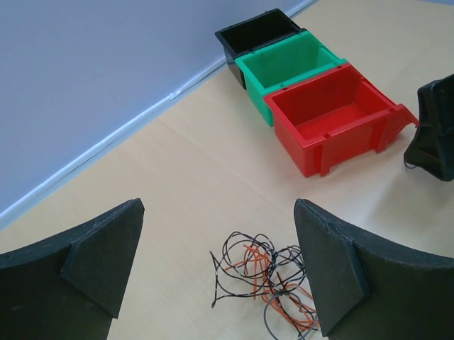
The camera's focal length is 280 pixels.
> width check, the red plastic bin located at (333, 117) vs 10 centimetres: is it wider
Yes.
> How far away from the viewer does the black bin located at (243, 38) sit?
About 57.1 centimetres.
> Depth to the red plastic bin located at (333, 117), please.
About 45.8 centimetres.
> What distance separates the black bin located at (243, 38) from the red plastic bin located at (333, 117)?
About 26.1 centimetres.
